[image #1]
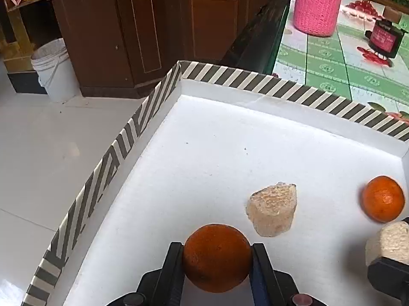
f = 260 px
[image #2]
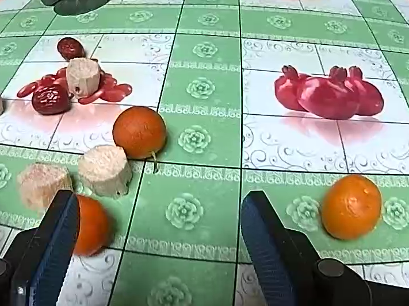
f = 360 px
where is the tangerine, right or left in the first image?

right

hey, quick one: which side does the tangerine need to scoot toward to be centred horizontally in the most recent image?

right

